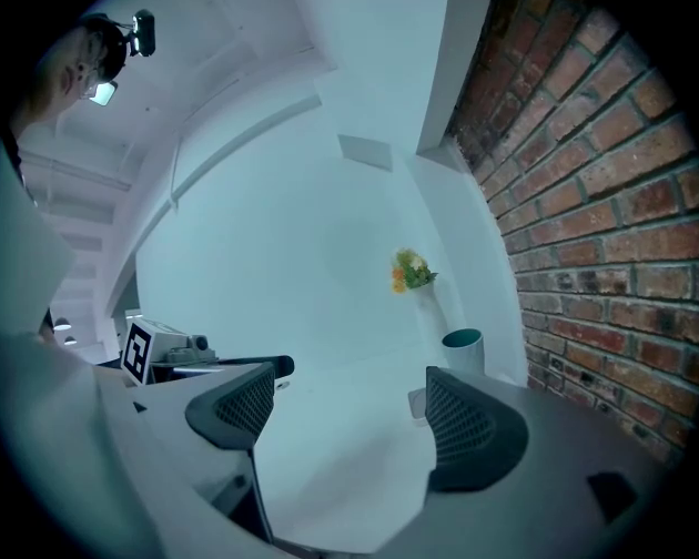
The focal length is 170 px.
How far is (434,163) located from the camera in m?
0.452

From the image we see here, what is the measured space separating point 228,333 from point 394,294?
0.848 m

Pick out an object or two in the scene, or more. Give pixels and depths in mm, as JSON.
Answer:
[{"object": "cup", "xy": [461, 348], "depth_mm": 252}]

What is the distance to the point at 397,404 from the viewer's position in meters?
0.352

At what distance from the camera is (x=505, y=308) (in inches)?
16.02

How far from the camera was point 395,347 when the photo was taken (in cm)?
61.1

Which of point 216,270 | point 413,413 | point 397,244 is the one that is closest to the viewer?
point 413,413

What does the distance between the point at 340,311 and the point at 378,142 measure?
0.648m

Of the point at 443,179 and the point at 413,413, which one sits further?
the point at 443,179

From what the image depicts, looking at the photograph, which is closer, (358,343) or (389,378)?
(389,378)

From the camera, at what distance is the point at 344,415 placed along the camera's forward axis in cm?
38.0

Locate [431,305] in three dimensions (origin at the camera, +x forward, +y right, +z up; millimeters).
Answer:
(456, 237, -76)

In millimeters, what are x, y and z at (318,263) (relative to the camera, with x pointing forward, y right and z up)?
(666, -123, 65)

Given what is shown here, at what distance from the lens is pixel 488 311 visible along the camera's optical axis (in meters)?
0.422

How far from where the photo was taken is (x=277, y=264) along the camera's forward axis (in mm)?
697

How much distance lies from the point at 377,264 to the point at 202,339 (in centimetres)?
56.3

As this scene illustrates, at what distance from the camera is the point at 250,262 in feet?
2.371

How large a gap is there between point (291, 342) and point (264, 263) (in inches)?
14.60
